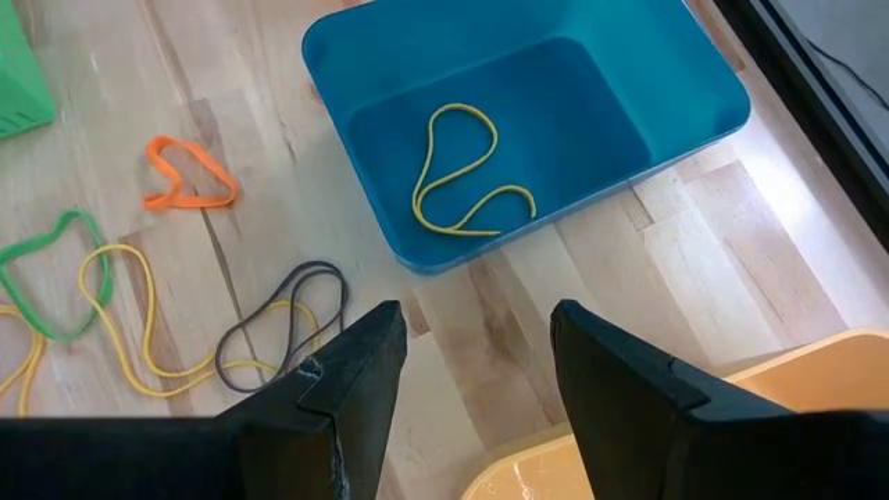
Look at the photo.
Along the horizontal axis of the image, is the blue basket @ (x=603, y=84) left or right of the green basket @ (x=25, y=99)?
Right
Based on this camera view, which vertical direction (up or down) moves the gripper away from the blue basket @ (x=603, y=84)?
Down
